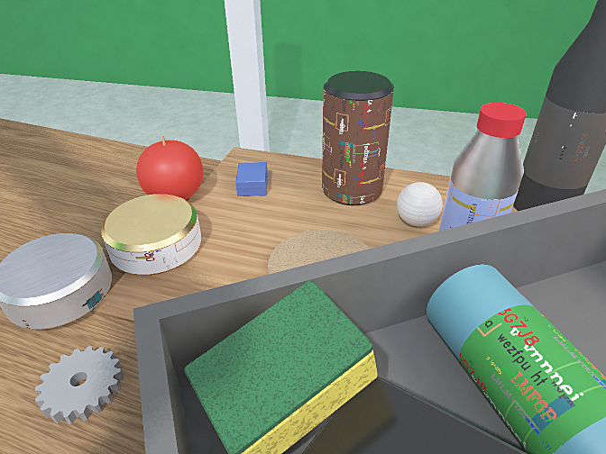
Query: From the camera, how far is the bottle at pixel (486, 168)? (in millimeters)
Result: Approximately 331mm
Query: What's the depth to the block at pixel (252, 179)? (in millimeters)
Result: Approximately 491mm
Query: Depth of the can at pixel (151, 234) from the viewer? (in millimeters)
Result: Approximately 394mm
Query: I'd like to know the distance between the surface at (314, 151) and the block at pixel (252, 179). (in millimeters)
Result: Approximately 2066mm
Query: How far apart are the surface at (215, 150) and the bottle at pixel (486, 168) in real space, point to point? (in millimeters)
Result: Approximately 2331mm
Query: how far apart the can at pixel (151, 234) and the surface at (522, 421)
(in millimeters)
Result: Approximately 304mm
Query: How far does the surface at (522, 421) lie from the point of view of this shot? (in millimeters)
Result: Approximately 255mm
